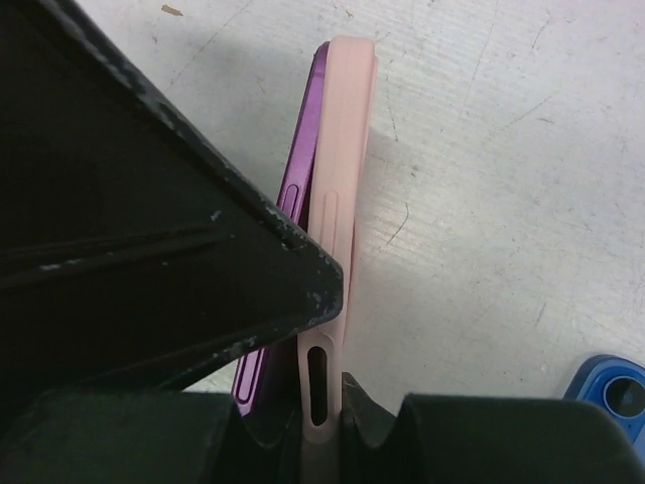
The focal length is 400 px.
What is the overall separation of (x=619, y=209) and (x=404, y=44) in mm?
107

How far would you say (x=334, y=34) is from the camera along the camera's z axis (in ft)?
0.550

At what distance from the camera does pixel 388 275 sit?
0.166 m

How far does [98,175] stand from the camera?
0.182ft

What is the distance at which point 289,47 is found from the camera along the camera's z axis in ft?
0.559

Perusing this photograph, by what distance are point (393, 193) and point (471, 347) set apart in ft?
0.232

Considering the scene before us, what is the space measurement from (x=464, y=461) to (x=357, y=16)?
0.575ft

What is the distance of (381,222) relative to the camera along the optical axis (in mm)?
166

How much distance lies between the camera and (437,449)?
0.107ft

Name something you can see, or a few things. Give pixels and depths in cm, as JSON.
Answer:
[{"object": "case", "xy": [343, 151], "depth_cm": 9.8}]

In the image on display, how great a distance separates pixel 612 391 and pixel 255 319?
0.480 ft

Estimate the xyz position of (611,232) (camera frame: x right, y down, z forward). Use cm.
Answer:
(11.4, -0.3, 15.3)

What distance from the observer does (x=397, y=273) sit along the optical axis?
16.5cm

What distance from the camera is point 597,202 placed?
0.505ft

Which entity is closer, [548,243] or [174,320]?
[174,320]

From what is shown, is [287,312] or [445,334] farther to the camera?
[445,334]

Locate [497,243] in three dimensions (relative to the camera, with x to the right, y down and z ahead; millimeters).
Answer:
(71, 1, 159)

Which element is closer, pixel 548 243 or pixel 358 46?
pixel 358 46
